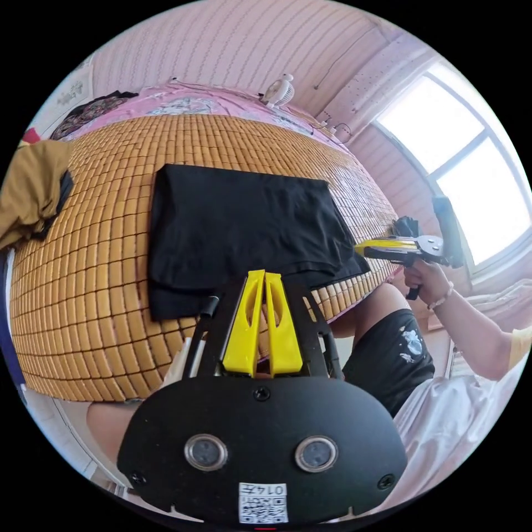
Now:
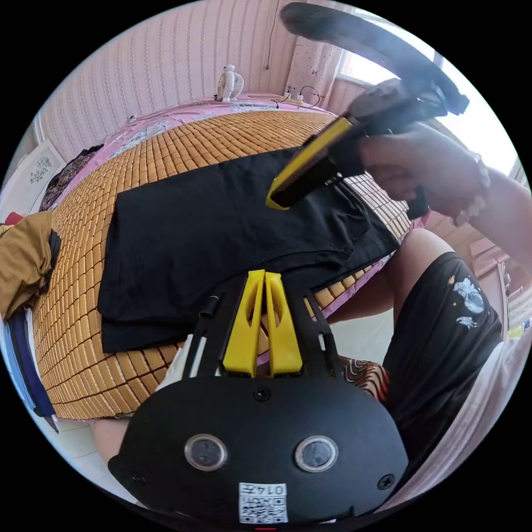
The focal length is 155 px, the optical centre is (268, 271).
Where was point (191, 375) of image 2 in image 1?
on the gripper
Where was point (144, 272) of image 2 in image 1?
[197, 268]
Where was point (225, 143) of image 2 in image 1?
[268, 160]
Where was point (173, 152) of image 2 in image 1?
[220, 145]
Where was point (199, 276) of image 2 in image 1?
hidden
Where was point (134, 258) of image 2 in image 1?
[186, 251]
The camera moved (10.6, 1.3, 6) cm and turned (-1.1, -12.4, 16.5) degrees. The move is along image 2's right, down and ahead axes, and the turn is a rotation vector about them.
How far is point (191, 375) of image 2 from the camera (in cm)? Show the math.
Match in image 1: it moves with the camera, so can't triangulate
Depth ≈ 5.3 cm
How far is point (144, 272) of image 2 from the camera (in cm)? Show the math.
Match in image 1: (197, 268)
Lens distortion: too large to triangulate
Depth ≈ 16.0 cm
